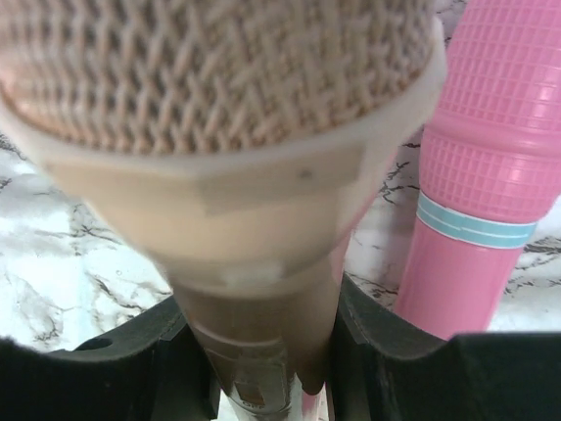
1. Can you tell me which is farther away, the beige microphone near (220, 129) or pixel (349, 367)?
pixel (349, 367)
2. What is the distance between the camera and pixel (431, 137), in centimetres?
roughly 11.5 cm
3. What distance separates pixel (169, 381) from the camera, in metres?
roughly 0.069 m
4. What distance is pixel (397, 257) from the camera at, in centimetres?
roughly 16.0 cm
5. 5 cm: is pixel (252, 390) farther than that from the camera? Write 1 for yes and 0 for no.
1
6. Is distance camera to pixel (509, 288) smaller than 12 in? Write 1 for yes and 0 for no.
1
